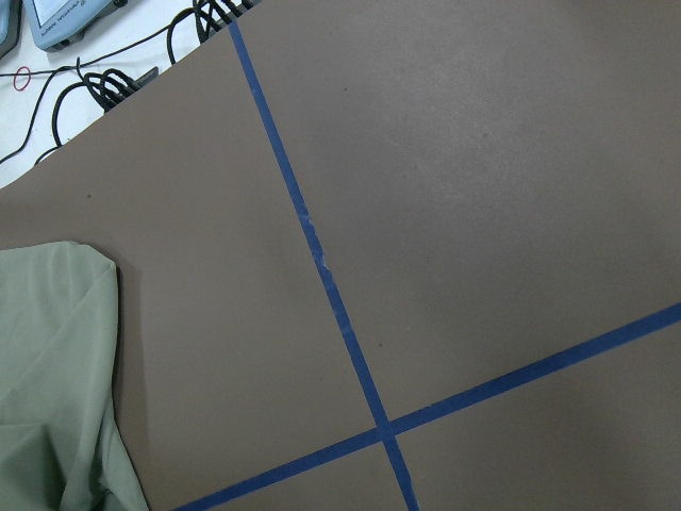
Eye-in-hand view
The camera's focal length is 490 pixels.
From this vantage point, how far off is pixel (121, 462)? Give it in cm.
41.7
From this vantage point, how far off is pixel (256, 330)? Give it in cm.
40.8
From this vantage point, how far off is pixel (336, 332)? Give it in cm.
38.1
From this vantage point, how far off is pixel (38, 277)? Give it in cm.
52.0
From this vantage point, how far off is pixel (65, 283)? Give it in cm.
50.2
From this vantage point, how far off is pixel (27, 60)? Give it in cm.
77.6
